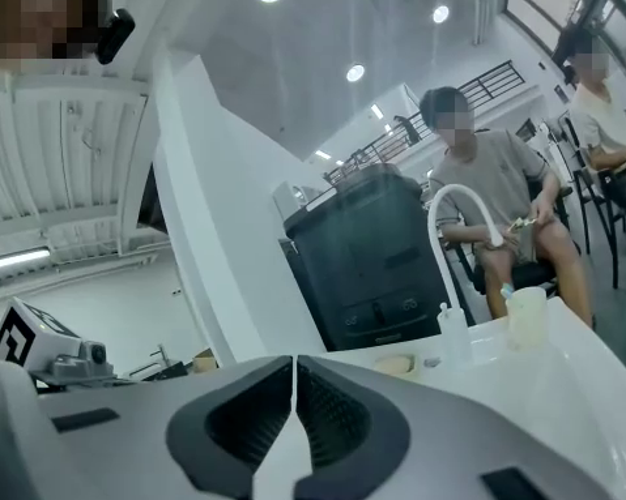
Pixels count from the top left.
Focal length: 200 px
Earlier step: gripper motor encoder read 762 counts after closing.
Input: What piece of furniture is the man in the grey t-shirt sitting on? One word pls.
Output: Chair
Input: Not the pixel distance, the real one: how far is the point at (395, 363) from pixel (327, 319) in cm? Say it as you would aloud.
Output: Forty-one centimetres.
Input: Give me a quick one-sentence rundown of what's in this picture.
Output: A gripper points at a white sink with a curved white faucet and a pale cup on its edge, with a big dark bin-like container and two seated people behind it in a bright white room.
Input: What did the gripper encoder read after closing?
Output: 762 counts
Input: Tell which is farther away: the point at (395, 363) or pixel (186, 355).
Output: Pixel (186, 355).
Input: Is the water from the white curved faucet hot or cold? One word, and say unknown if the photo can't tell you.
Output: Unknown
